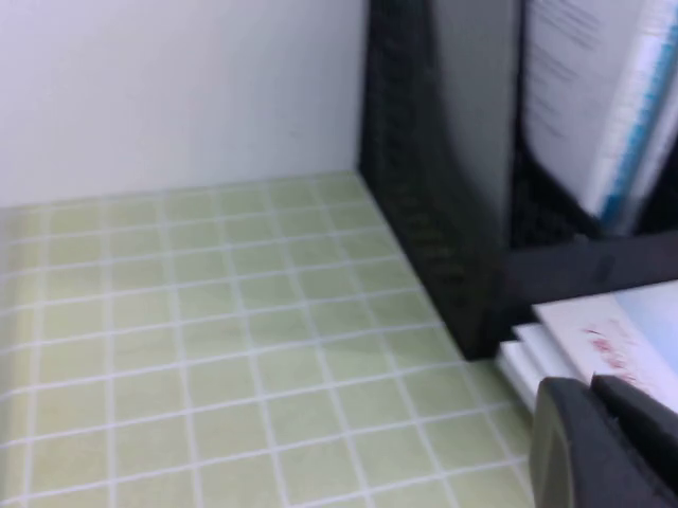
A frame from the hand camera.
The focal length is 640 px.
Prompt: The spot at pixel <657, 42> vs the holder at <423, 191>, which is nearer the lens?
Response: the spot at pixel <657, 42>

Prompt: Check whether the distance from the camera to the spot at pixel <395, 126> exceeds 40 centimetres.
Response: yes

Prompt: State how much farther from the camera the spot at pixel <275, 243> is than the spot at pixel <507, 188>. Write numbers in words.
Response: sixteen centimetres

